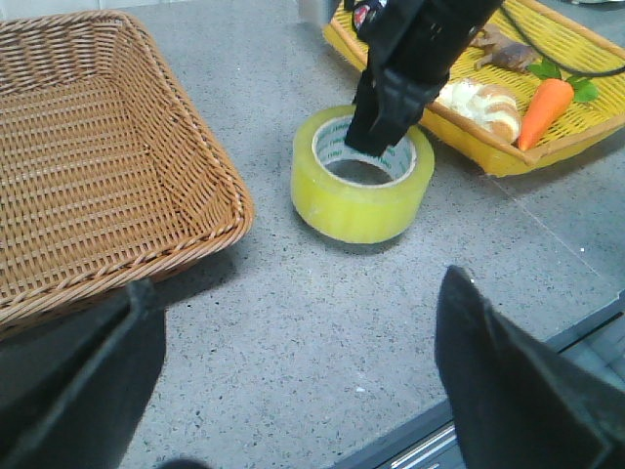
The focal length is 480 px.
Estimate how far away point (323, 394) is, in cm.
31.4
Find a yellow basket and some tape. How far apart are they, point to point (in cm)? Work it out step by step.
Yellow basket: at (573, 44), depth: about 59.9 cm
Tape: at (348, 210), depth: about 35.4 cm
Difference in the image plane: about 36.2 cm
Depth difference = 59.9 - 35.4 = 24.5 cm
Straight-line distance = sqrt(difference in the image plane^2 + depth difference^2) = sqrt(36.2^2 + 24.5^2) = 43.7 cm
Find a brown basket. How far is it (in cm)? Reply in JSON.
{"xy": [122, 191], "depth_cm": 40.0}
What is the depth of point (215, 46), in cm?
61.6
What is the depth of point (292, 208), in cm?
42.8
